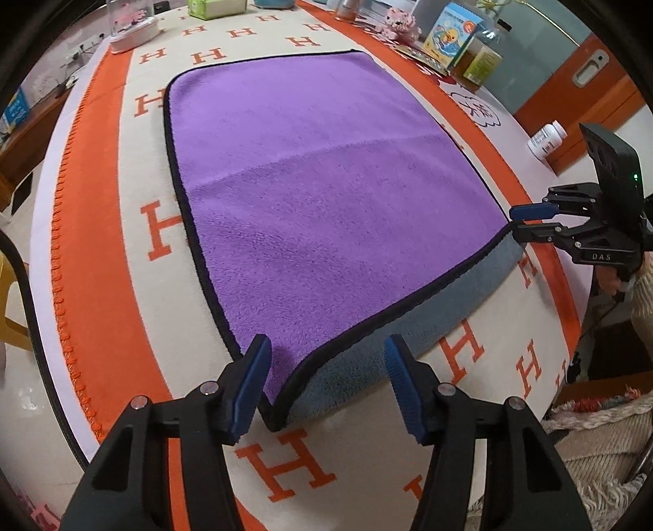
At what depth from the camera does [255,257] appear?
0.487 feet

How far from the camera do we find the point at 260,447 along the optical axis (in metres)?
0.120

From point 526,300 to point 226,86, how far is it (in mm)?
384

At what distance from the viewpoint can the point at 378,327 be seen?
0.134m

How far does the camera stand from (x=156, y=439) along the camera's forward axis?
0.166ft

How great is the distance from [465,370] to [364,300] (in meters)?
0.103

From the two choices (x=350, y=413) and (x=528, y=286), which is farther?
(x=528, y=286)

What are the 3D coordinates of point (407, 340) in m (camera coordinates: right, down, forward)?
(0.049, 0.038, 0.142)

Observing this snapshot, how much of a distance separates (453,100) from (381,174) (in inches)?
11.20

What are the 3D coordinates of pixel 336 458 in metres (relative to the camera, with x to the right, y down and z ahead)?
(0.007, 0.113, 0.127)

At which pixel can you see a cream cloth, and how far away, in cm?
(285, 457), 12.1 cm

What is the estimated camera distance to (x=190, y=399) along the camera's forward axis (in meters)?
0.065

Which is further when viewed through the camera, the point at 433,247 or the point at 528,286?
the point at 528,286

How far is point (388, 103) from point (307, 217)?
0.627 ft

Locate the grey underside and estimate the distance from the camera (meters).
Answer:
(364, 357), 0.129 meters

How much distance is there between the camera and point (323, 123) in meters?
0.195

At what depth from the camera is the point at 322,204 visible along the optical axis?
0.170 meters

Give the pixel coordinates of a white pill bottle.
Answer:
(547, 138)

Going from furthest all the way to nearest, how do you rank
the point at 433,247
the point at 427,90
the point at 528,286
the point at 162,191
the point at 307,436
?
the point at 427,90
the point at 528,286
the point at 433,247
the point at 162,191
the point at 307,436

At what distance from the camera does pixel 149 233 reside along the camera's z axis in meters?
0.139

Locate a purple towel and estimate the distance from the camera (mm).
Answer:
[326,196], 173 mm
